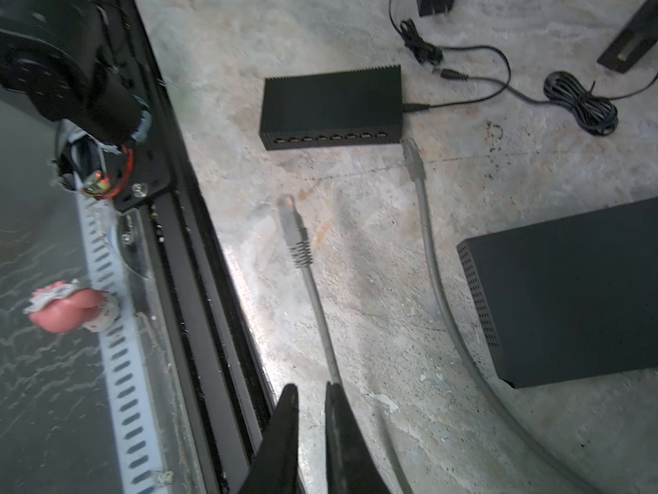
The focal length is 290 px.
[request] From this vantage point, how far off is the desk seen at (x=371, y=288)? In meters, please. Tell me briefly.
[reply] Around 0.254 metres.
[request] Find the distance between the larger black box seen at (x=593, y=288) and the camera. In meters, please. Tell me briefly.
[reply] 0.204 metres or so.
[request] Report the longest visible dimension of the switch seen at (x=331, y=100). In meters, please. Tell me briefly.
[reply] 0.154 metres.
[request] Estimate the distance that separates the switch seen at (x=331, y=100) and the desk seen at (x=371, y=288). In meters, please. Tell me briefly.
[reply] Best guess: 0.173 metres.
